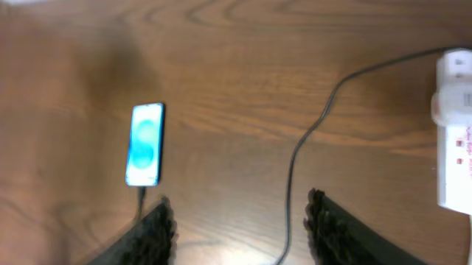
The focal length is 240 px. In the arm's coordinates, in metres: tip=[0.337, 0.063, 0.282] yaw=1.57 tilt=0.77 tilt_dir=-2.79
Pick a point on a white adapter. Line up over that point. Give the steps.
White adapter: at (451, 102)
Going straight down, the gripper lands at: (295, 206)
Gap right in the image ~ 0.190 m
Gap up in the image ~ 0.118 m
Image right, in the arm's axes = (cos(yaw), sin(yaw)) = (cos(1.57), sin(1.57)) = (0.001, 1.000)
Image up, in the arm's axes = (-sin(yaw), cos(yaw)) = (-1.000, 0.001)
Move = gap right * image right + gap up * image up = 0.190 * (0.001, 1.000) + 0.118 * (-1.000, 0.001) = (-0.118, 0.190) m
New position = tip + move = (0.337, 0.063) + (-0.118, 0.190) = (0.219, 0.253) m
Length of the move = sqrt((-0.118)**2 + 0.190**2) = 0.224 m
Lined up before moving (within 0.02 m)? 0.224 >= 0.02, so no
